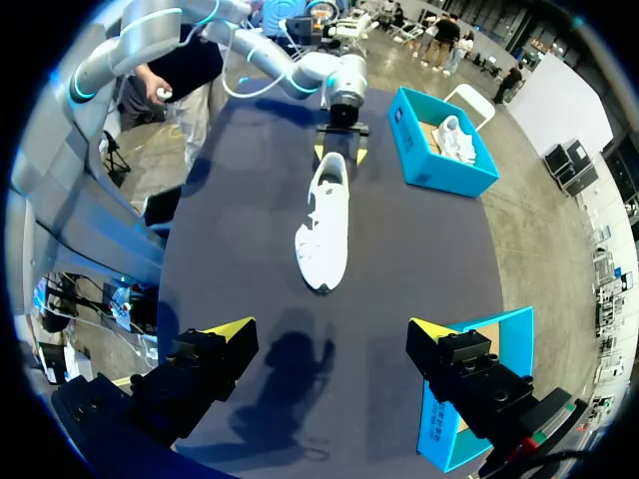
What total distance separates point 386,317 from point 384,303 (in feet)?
0.106

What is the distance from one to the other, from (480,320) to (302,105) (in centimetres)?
87.0

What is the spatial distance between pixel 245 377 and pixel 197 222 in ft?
1.256

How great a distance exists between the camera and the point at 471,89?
3.771ft

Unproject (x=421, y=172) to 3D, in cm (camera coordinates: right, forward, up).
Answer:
(24.3, 52.0, 20.2)

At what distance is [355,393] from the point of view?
1.222 feet

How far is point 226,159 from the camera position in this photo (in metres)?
0.518

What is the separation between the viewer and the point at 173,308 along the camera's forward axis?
14.40 inches

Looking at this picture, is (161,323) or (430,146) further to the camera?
(430,146)

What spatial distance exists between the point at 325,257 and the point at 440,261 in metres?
0.320

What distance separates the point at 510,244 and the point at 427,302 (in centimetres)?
195.9

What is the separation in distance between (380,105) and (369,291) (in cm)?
74.1

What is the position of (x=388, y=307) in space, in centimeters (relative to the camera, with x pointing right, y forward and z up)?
(12.5, 44.9, -14.1)

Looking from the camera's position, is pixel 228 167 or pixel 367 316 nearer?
pixel 367 316

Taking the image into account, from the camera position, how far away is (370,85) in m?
2.147

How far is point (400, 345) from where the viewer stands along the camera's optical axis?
0.423 meters

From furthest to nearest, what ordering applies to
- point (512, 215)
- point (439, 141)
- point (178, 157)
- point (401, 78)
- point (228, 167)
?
1. point (401, 78)
2. point (512, 215)
3. point (178, 157)
4. point (439, 141)
5. point (228, 167)

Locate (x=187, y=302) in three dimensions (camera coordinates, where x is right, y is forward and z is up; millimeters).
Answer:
(-330, 379, -130)

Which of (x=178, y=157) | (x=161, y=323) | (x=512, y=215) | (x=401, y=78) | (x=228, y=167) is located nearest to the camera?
(x=161, y=323)

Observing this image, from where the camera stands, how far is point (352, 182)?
549mm

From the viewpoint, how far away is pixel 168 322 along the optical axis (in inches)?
13.84

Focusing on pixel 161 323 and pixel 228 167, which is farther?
pixel 228 167

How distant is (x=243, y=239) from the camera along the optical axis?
451mm
